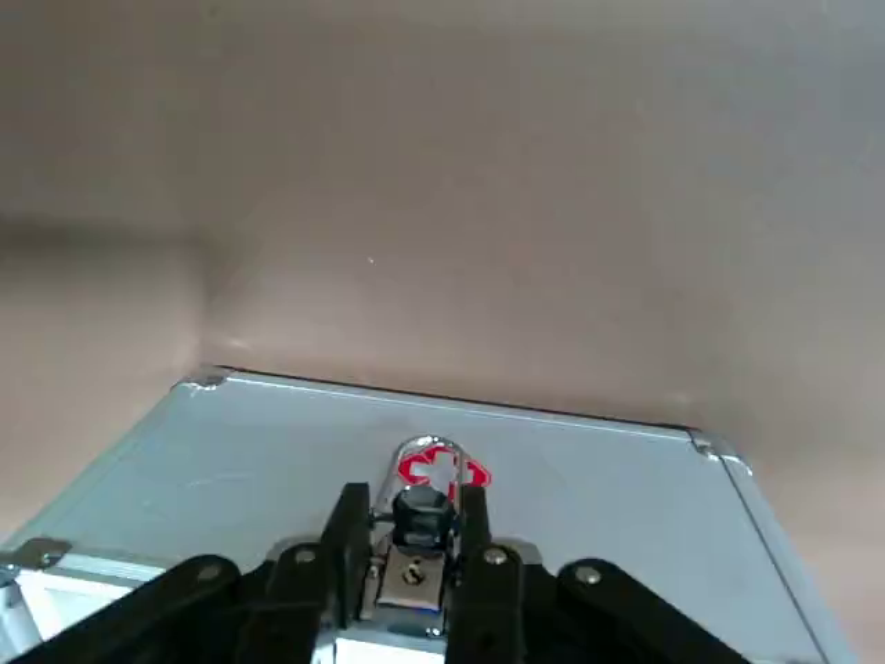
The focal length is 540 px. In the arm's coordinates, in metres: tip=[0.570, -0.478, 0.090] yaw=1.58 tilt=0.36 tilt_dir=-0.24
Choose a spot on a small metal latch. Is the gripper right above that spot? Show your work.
Small metal latch: pixel (412, 578)
Where the gripper would land: (416, 513)
Gap right in the image ≈ 0.002 m
Gap up in the image ≈ 0.001 m
Image right, in the arm's axes = (cos(yaw), sin(yaw)) = (cos(1.58), sin(1.58)) = (-0.009, 1.000)
Image up, in the arm's axes = (-sin(yaw), cos(yaw)) = (-1.000, -0.009)
Move = gap right × image right + gap up × image up = 0.002 × (-0.009, 1.000) + 0.001 × (-1.000, -0.009) = (-0.001, 0.002) m
New position = tip + move = (0.570, -0.478) + (-0.001, 0.002) = (0.569, -0.476) m
Distance to move = √((-0.001)² + 0.002²) = 0.002 m
Lined up (within 0.02 m)? 0.002 < 0.02, so yes
